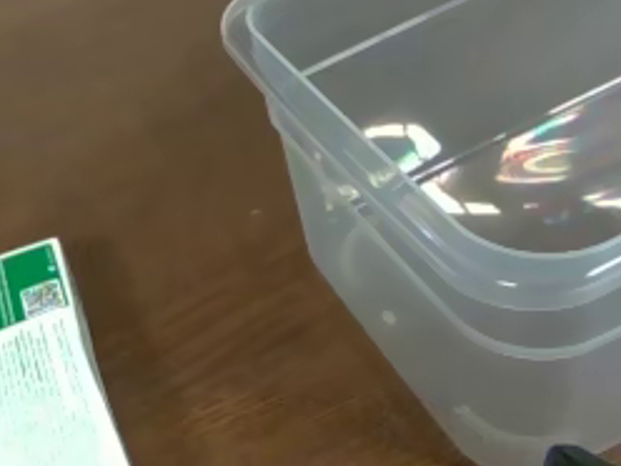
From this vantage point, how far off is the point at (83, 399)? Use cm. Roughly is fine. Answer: 22 centimetres
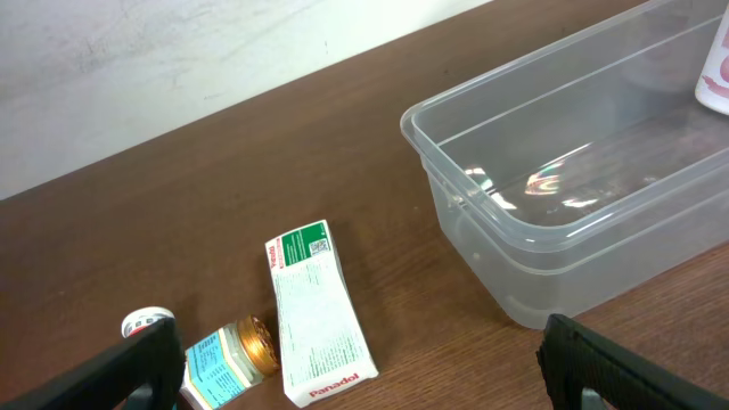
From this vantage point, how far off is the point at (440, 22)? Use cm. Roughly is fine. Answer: 59 centimetres
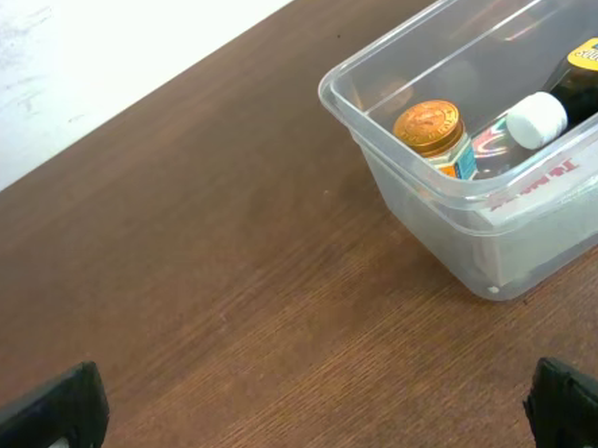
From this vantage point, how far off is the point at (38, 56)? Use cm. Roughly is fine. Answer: 52 centimetres
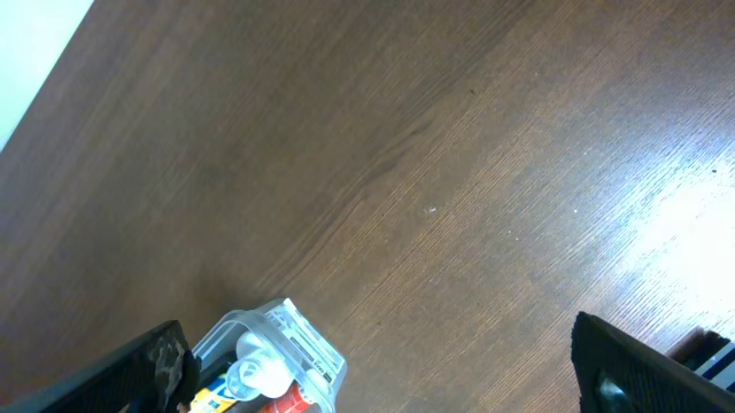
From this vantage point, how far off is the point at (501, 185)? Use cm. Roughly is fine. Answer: 37 centimetres
